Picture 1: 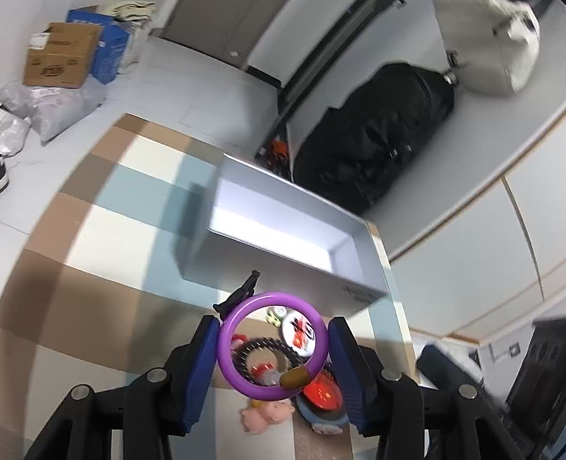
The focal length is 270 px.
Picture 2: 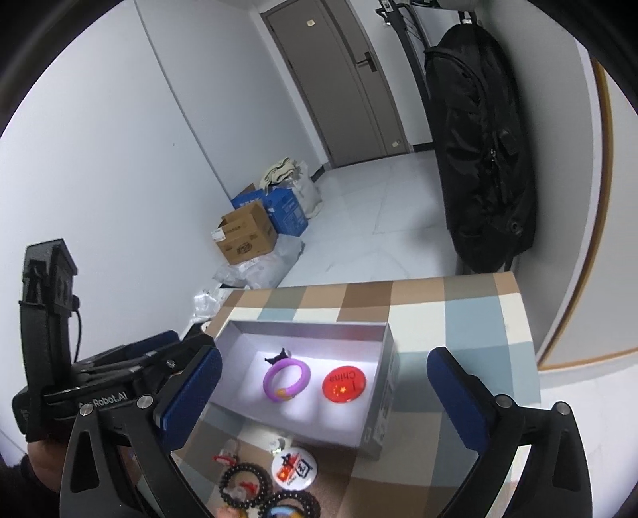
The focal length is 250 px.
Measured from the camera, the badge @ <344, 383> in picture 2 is 210 millimetres away.
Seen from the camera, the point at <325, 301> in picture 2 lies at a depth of 320 millimetres.
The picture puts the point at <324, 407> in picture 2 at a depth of 204 millimetres.
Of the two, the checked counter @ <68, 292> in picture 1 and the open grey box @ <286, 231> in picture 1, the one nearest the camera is the checked counter.
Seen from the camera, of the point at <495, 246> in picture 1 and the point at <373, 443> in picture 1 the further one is the point at <495, 246> in picture 1.
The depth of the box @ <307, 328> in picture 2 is 217 millimetres.
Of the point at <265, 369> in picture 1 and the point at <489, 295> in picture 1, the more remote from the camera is the point at <489, 295> in picture 1.
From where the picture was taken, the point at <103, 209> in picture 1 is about 189 millimetres away.
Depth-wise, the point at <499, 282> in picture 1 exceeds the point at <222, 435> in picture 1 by 532 millimetres.
